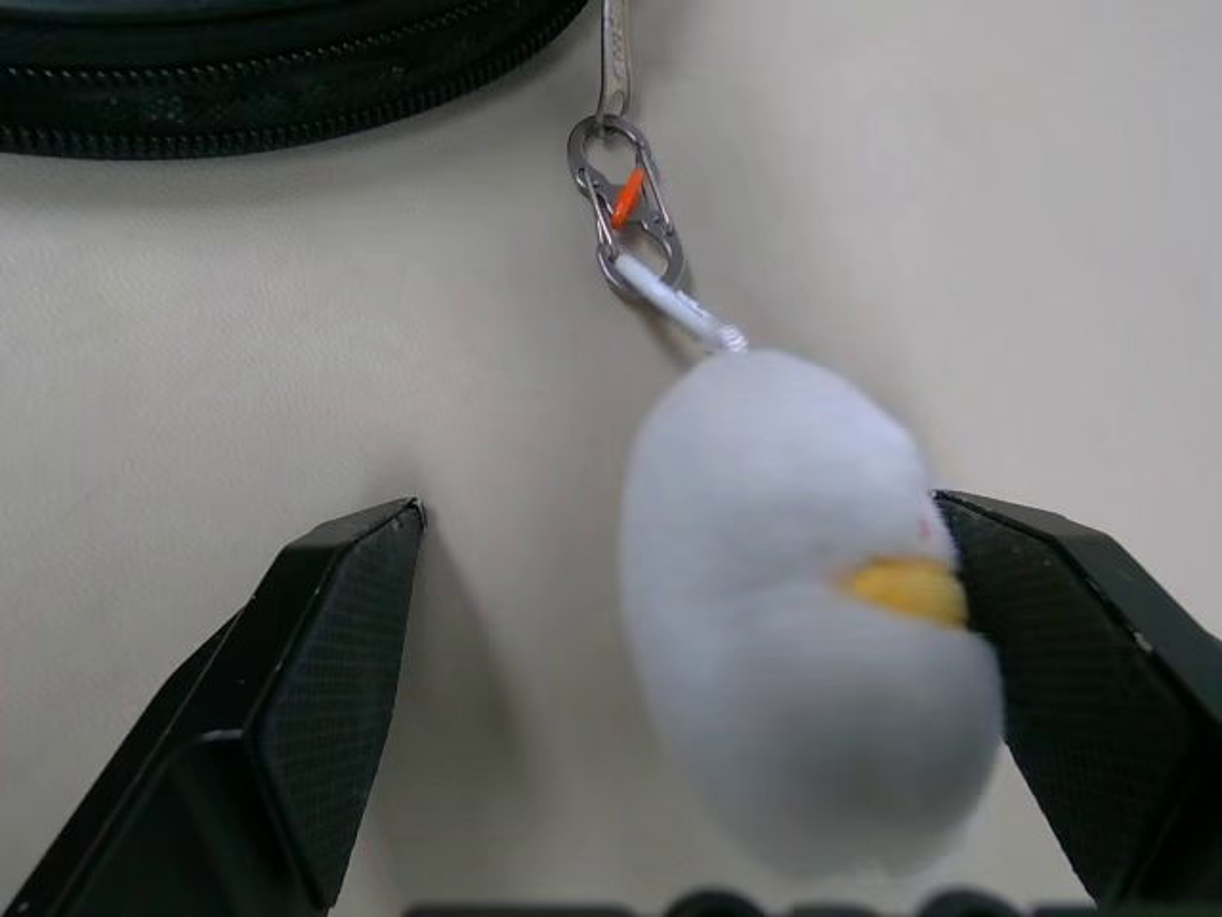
Scanning this image left to right, as in English, would you reach the white plush charm before or after the centre?
Options: before | after
Answer: after
Compared with the spot now at the image centre, does the white plush charm slip out of the picture later or earlier when the camera turns left?
Options: later | earlier
Answer: earlier
